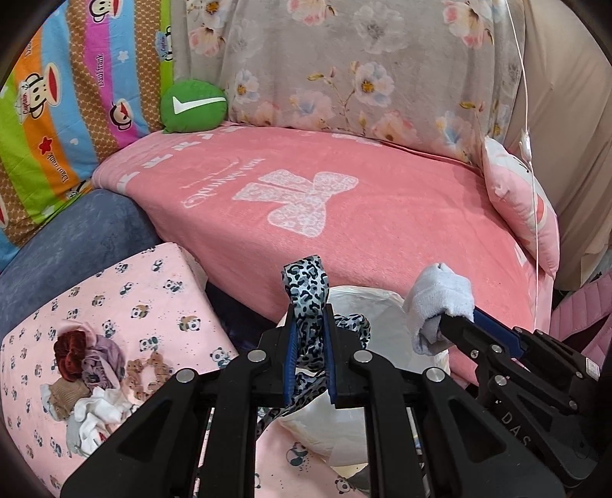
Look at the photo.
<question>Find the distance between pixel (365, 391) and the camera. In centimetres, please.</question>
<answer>6.4 centimetres</answer>
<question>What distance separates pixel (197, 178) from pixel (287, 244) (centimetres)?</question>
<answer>34.5 centimetres</answer>
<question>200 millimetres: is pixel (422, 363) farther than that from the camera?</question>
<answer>yep</answer>
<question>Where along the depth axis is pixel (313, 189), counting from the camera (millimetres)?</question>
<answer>517 millimetres</answer>
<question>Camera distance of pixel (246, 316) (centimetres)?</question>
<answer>58.5 centimetres</answer>
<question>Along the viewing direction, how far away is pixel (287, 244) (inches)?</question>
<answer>15.3 inches</answer>
